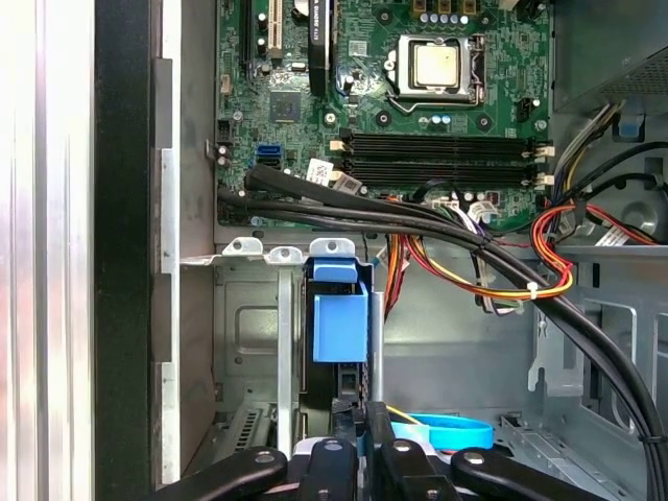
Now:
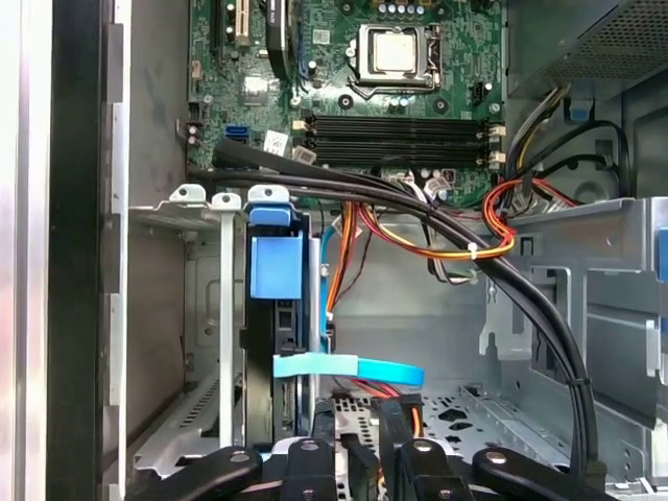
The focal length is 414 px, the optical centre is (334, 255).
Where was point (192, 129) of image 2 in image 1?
[222, 149]
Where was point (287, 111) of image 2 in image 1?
[322, 128]
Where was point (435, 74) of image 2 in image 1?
[479, 89]
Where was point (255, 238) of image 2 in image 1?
[318, 296]
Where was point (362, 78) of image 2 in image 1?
[402, 93]
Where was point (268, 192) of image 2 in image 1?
[332, 245]
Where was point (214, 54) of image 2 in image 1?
[244, 67]
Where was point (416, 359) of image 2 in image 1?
[454, 387]
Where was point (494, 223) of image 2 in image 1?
[547, 255]
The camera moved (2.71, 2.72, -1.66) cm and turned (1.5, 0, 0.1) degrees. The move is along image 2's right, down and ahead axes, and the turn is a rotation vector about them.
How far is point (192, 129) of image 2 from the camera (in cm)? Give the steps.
Same point in image 1: (222, 149)
Lens distortion: small
With the camera's turn undone = (222, 149) rotated by (-1.5, 0, -0.1) degrees = (223, 161)
Parallax in y = 161 − 129 = 32 px
Pixels from centre = 161 − 255 = -94 px
Depth = (focal length × move down − pixels from centre × move ahead) / parallax = (414 × 2.72 − (-94) × (-1.66)) / 32 = (1126.08 − 156.04) / 32 = 970.04 / 32 = 30.3 cm
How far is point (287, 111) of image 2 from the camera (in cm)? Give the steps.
Same point in image 1: (322, 128)
Lens distortion: small
With the camera's turn undone = (322, 128) rotated by (-1.5, 0, -0.1) degrees = (322, 140)
Parallax in x = 322 − 287 = 35 px
Pixels from centre = 322 − 334 = -12 px
Depth = (focal length × move right − pixels from centre × move ahead) / parallax = (414 × 2.71 − (-12) × (-1.66)) / 35 = (1121.94 − 19.92) / 35 = 1102.02 / 35 = 31.5 cm
